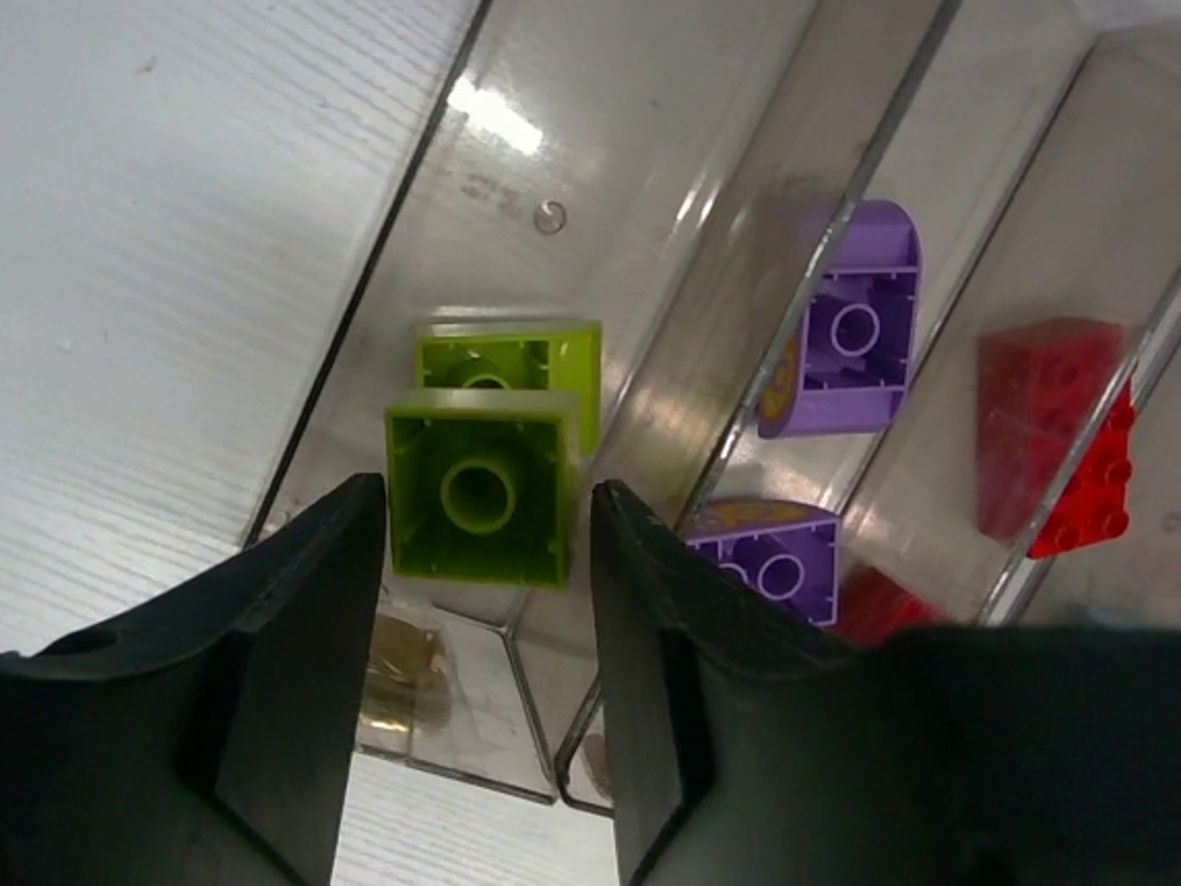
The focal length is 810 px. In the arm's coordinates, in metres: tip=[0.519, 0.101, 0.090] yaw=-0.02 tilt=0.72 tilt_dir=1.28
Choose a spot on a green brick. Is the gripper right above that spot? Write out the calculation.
Green brick: at (482, 461)
Going straight down, the gripper lands at: (479, 489)
Gap right in the picture ≈ 0.000 m
Gap up in the picture ≈ 0.006 m
Picture right, in the arm's axes = (cos(yaw), sin(yaw)) = (cos(-0.02), sin(-0.02)) = (1.000, -0.020)
Picture up, in the arm's axes = (-sin(yaw), cos(yaw)) = (0.020, 1.000)
Move = gap right × picture right + gap up × picture up = 0.000 × (1.000, -0.020) + 0.006 × (0.020, 1.000) = (0.000, 0.006) m
Target = tip + move = (0.519, 0.101) + (0.000, 0.006) = (0.519, 0.107) m
Length of the move = √(0.000² + 0.006²) = 0.006 m
Lined up (within 0.02 m)? 0.006 < 0.02, so yes
